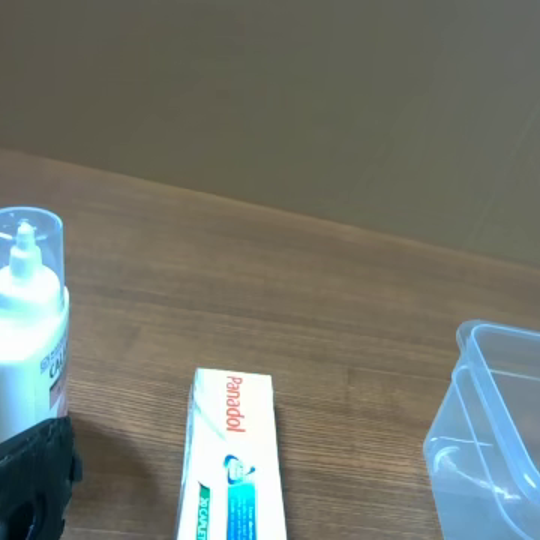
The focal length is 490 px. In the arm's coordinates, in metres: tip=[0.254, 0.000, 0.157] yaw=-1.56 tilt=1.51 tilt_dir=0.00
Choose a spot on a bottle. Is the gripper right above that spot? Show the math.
Bottle: at (23, 338)
Spot straight below the gripper: below the picture
Offset right in the picture ≈ -0.104 m
Offset up in the picture ≈ 0.091 m
Picture right, in the arm's axes = (cos(yaw), sin(yaw)) = (cos(-1.56), sin(-1.56)) = (0.011, -1.000)
Picture up, in the arm's axes = (-sin(yaw), cos(yaw)) = (1.000, 0.011)
Move = offset right · picture right + offset up · picture up = -0.104 · (0.011, -1.000) + 0.091 · (1.000, 0.011) = (0.090, 0.105) m
Goal = tip + move = (0.254, 0.000) + (0.090, 0.105) = (0.344, 0.105) m
Length of the move = √(0.090² + 0.105²) = 0.138 m
Lined up (within 0.02 m)? 0.138 ≥ 0.02, so no
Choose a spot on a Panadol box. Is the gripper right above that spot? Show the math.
Panadol box: at (231, 459)
Spot straight below the gripper: below the picture
Offset right in the picture ≈ -0.008 m
Offset up in the picture ≈ 0.107 m
Picture right, in the arm's axes = (cos(yaw), sin(yaw)) = (cos(-1.56), sin(-1.56)) = (0.011, -1.000)
Picture up, in the arm's axes = (-sin(yaw), cos(yaw)) = (1.000, 0.011)
Move = offset right · picture right + offset up · picture up = -0.008 · (0.011, -1.000) + 0.107 · (1.000, 0.011) = (0.107, 0.009) m
Goal = tip + move = (0.254, 0.000) + (0.107, 0.009) = (0.361, 0.009) m
Length of the move = √(0.107² + 0.009²) = 0.107 m
Lined up (within 0.02 m)? 0.107 ≥ 0.02, so no
